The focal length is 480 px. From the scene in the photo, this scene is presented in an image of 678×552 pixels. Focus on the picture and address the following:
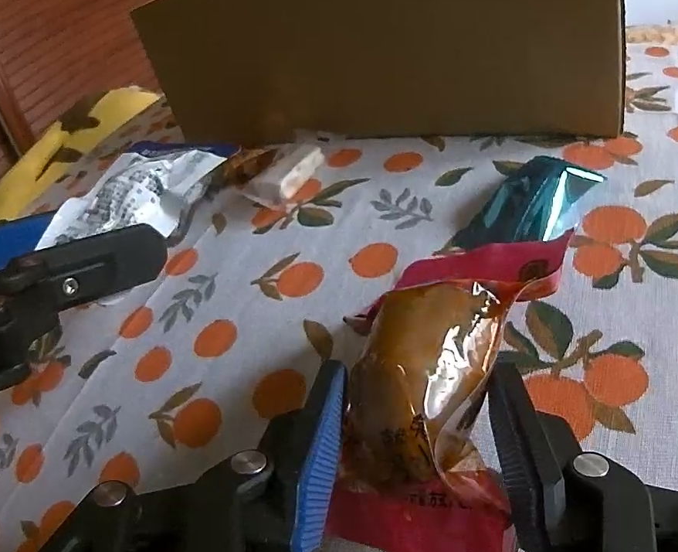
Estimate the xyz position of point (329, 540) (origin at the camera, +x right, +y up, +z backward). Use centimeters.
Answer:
(-0.5, -7.2, -11.7)

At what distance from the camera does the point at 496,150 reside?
227 mm

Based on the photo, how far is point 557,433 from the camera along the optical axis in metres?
0.086

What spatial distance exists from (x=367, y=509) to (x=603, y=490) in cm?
5.9

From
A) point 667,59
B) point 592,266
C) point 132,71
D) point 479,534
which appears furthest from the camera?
point 132,71

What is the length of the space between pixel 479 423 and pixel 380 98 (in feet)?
0.611

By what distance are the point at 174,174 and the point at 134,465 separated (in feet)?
0.350

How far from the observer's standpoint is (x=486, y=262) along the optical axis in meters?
0.144

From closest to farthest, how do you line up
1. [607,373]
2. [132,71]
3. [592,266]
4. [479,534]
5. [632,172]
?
1. [479,534]
2. [607,373]
3. [592,266]
4. [632,172]
5. [132,71]

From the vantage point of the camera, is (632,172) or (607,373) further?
(632,172)

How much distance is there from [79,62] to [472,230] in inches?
35.71

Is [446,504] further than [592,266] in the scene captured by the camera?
No

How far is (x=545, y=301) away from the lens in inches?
5.97

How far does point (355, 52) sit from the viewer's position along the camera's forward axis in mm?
231

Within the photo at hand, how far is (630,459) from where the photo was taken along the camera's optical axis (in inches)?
4.05

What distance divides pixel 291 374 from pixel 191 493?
9.1cm

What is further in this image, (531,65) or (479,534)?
(531,65)

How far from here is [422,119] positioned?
24.8 cm

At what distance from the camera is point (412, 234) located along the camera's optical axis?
19.9cm

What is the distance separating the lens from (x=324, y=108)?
0.268 m

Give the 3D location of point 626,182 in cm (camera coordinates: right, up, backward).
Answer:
(12.6, 4.1, -17.9)

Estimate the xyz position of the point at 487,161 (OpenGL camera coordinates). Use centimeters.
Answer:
(7.3, 5.6, -22.2)

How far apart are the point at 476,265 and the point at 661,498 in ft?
0.307
